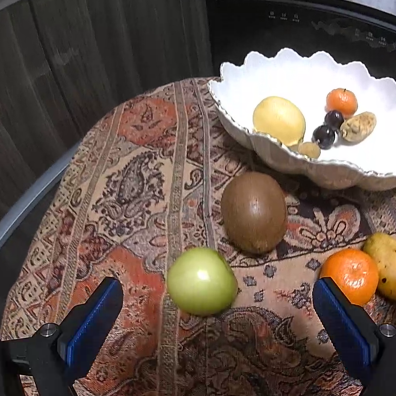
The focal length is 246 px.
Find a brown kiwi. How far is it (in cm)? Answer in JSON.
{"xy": [255, 212], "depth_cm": 17.1}
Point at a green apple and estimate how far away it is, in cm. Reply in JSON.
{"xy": [201, 280], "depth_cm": 14.9}
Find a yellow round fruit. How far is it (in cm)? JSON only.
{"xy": [278, 120], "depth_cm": 23.6}
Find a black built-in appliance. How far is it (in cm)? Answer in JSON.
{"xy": [320, 32], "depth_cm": 38.2}
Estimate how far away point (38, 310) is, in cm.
17.2
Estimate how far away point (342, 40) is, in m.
0.37
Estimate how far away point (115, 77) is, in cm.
41.7
